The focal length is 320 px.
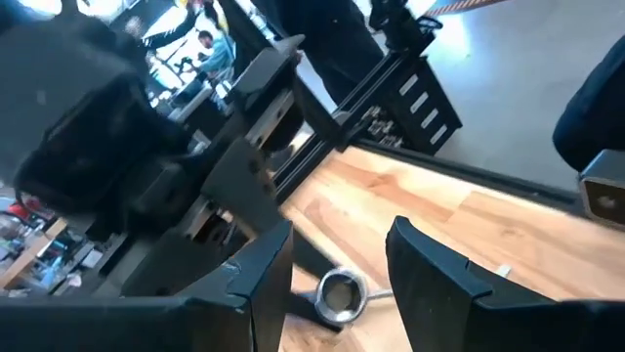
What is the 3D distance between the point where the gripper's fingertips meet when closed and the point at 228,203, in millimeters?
51

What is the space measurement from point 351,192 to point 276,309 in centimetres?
38.0

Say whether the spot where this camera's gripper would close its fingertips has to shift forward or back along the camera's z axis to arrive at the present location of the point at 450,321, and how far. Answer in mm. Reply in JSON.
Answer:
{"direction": "back", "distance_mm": 42}

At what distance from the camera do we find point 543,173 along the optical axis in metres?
1.108

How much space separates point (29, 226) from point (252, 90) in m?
2.085

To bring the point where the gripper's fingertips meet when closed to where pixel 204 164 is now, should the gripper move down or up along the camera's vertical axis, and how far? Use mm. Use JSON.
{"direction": "up", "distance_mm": 26}

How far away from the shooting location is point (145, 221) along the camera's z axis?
131 mm

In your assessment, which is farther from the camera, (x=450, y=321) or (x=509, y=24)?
(x=509, y=24)

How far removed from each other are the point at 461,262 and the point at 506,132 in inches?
59.72

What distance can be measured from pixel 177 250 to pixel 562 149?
73.9 cm

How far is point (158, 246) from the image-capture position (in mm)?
118

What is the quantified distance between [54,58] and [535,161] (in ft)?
4.573

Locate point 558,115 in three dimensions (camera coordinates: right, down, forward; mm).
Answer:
(960, -249, 1234)

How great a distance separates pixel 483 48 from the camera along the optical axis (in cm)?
189.6

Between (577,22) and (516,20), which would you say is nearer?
(577,22)

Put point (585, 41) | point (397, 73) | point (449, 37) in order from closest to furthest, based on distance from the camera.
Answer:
point (397, 73), point (585, 41), point (449, 37)

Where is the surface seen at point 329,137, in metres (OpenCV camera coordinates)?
(0.026, -0.074, 0.567)

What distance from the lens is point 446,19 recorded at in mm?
2536

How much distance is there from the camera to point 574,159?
0.603m

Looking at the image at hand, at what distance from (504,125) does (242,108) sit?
59.61 inches

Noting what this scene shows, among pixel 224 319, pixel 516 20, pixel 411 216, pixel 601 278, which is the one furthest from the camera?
pixel 516 20

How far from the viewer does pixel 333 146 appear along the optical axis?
0.572 m

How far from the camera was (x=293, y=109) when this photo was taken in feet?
0.611

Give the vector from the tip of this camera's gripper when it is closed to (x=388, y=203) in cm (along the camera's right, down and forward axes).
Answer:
(7.9, 1.1, 27.6)

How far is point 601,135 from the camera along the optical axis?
1.782 feet

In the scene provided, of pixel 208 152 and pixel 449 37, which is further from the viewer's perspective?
pixel 449 37

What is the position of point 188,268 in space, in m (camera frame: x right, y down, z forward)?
(-0.049, 0.035, 0.123)
